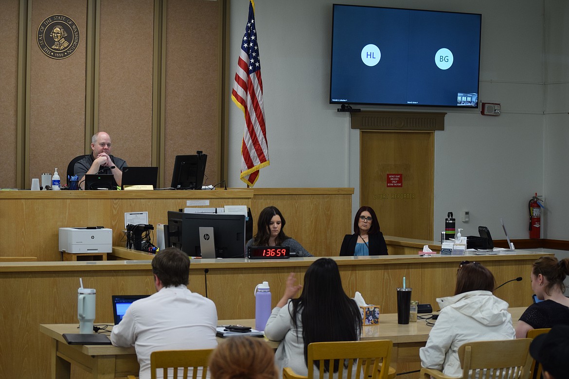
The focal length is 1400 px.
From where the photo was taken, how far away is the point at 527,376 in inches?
259

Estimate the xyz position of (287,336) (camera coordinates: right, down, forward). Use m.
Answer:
(0.02, 0.71, 6.73)

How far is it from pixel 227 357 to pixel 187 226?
7.13m

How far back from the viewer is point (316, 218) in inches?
644

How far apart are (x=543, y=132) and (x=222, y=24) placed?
17.2 feet

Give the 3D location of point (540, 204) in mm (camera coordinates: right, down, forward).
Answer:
(3684, 213, 20153)

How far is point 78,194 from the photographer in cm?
1237

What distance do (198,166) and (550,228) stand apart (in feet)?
25.9

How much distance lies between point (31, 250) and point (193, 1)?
21.3 feet

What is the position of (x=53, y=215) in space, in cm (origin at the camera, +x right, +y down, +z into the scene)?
(-203, 22, 1230)

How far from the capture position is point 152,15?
57.6 feet

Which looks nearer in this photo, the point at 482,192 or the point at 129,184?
the point at 129,184

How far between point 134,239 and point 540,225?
949 centimetres

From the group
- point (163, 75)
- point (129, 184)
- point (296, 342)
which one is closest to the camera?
point (296, 342)

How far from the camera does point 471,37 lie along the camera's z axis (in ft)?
62.8

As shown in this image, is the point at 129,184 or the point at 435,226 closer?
the point at 129,184

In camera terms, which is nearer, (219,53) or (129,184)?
(129,184)

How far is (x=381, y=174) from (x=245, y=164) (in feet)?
11.5

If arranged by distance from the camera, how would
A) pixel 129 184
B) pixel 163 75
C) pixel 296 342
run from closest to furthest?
pixel 296 342 < pixel 129 184 < pixel 163 75

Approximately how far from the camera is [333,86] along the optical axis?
18099mm

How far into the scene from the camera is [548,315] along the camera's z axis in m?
7.14

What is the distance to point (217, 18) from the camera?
18.1 m

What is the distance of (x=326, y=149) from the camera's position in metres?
18.4
